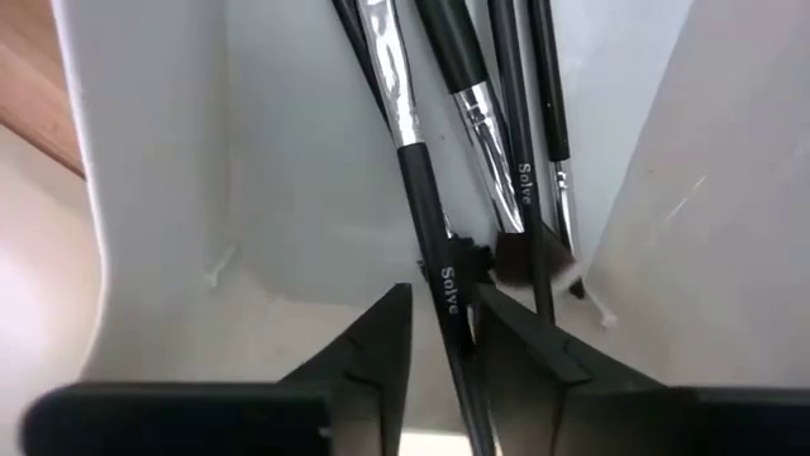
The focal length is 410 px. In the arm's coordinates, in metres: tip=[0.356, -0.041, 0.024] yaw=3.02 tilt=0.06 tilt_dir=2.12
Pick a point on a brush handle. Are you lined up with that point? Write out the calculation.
Brush handle: pixel (437, 255)
Spot straight below the gripper: (445, 300)
Error right in the image ~ -0.003 m
Error up in the image ~ 0.015 m
Image right, in the arm's axes = (cos(yaw), sin(yaw)) = (cos(3.02), sin(3.02)) = (-0.993, 0.121)
Image up, in the arm's axes = (-sin(yaw), cos(yaw)) = (-0.121, -0.993)
Move = error right * image right + error up * image up = -0.003 * (-0.993, 0.121) + 0.015 * (-0.121, -0.993) = (0.001, -0.015) m
Target = tip + move = (0.356, -0.041) + (0.001, -0.015) = (0.357, -0.056) m
Length of the move = sqrt(0.001**2 + (-0.015)**2) = 0.015 m
Lined up (within 0.02 m)? 0.015 < 0.02, so yes
